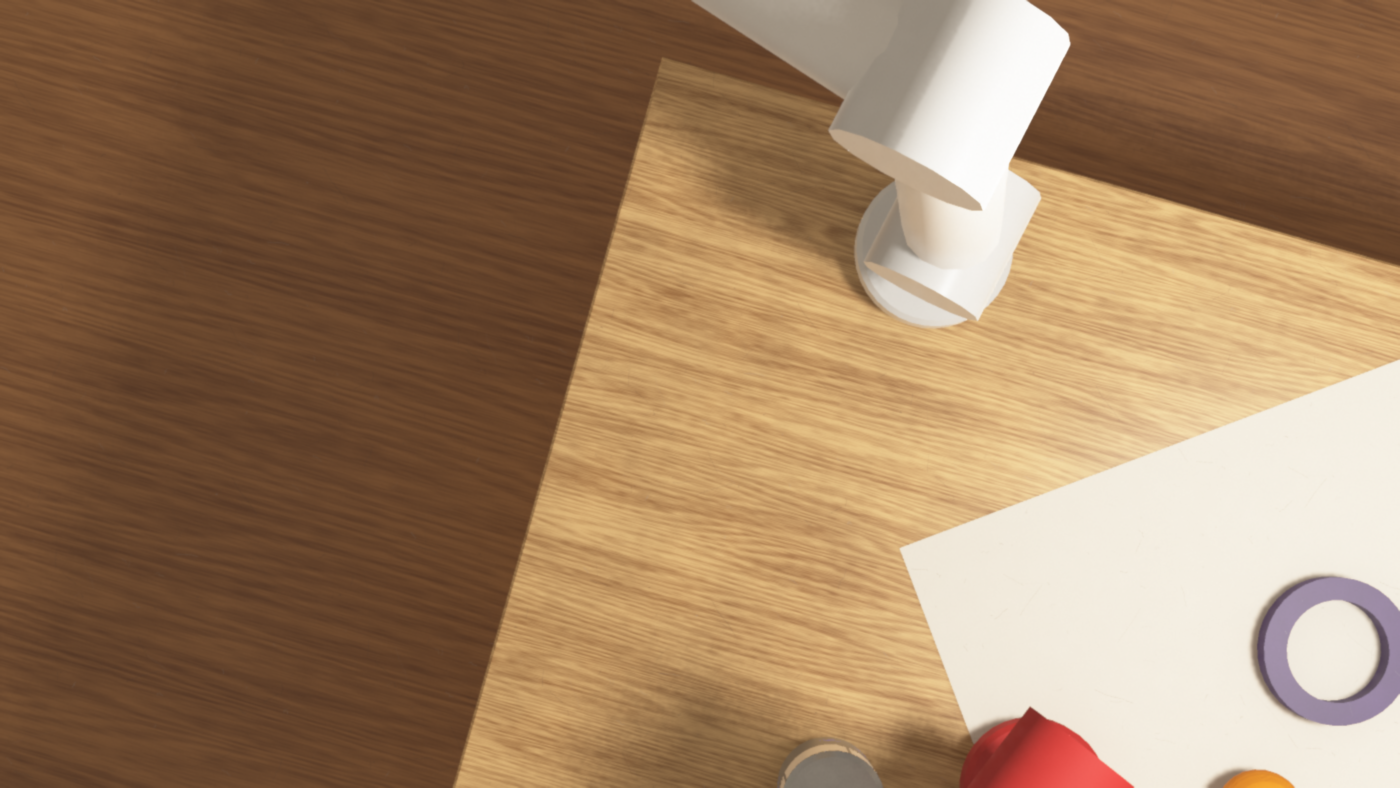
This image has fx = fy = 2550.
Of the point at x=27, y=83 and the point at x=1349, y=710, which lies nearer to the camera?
The point at x=1349, y=710.
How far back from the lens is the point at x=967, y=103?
1.26 metres.
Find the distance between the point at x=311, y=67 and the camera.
2.61 metres.
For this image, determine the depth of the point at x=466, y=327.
2.60 metres.
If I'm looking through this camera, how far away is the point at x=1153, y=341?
1.93 metres.
